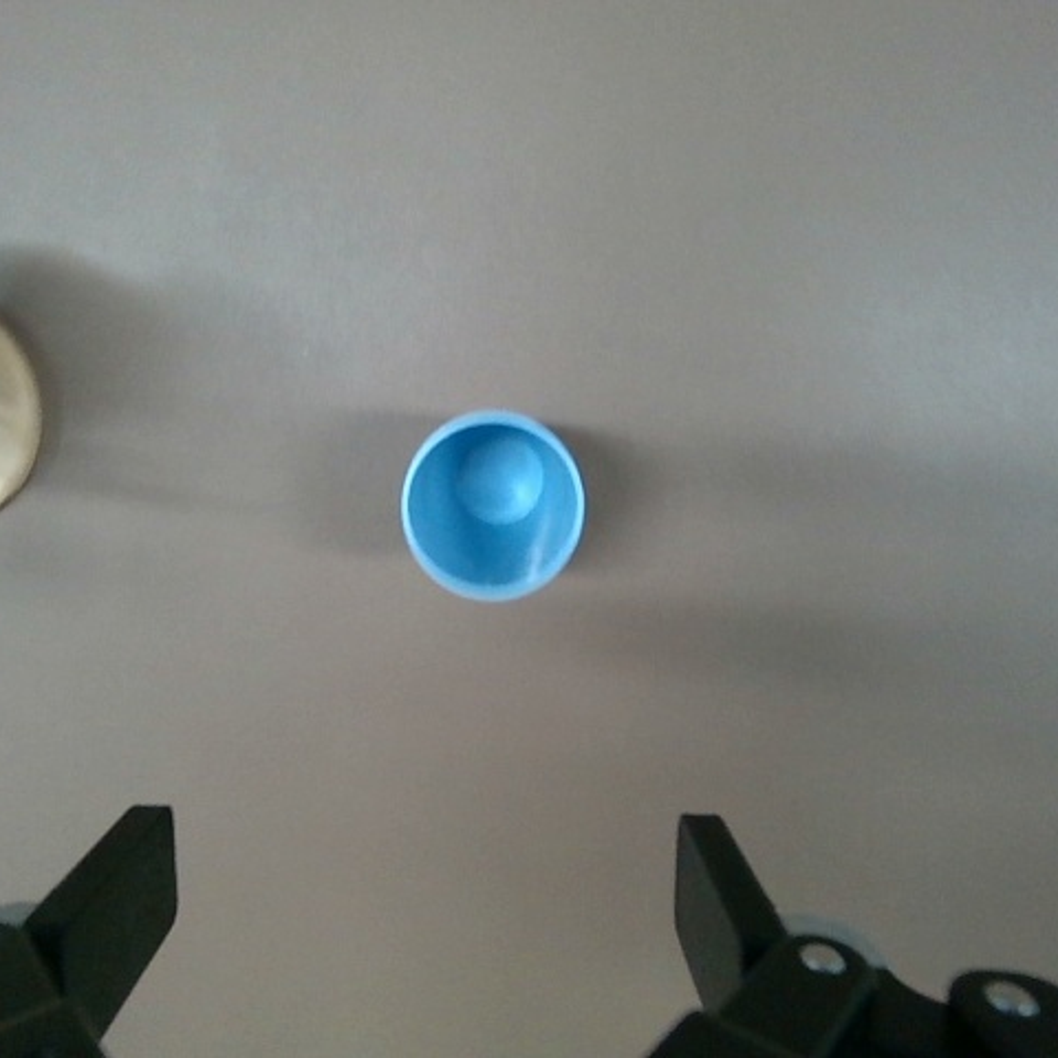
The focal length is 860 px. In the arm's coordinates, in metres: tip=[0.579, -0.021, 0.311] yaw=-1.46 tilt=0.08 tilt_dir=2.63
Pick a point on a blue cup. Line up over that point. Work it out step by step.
Blue cup: at (497, 497)
Spot straight below the gripper: (488, 564)
Error right in the image ~ 0.005 m
Error up in the image ~ 0.038 m
Image right, in the arm's axes = (cos(yaw), sin(yaw)) = (cos(-1.46), sin(-1.46)) = (0.111, -0.994)
Image up, in the arm's axes = (-sin(yaw), cos(yaw)) = (0.994, 0.111)
Move = error right * image right + error up * image up = 0.005 * (0.111, -0.994) + 0.038 * (0.994, 0.111) = (0.038, -0.001) m
Target = tip + move = (0.579, -0.021) + (0.038, -0.001) = (0.617, -0.022) m
Length of the move = sqrt(0.038**2 + (-0.001)**2) = 0.038 m
Lined up before the move (within 0.02 m)? 0.038 >= 0.02, so no
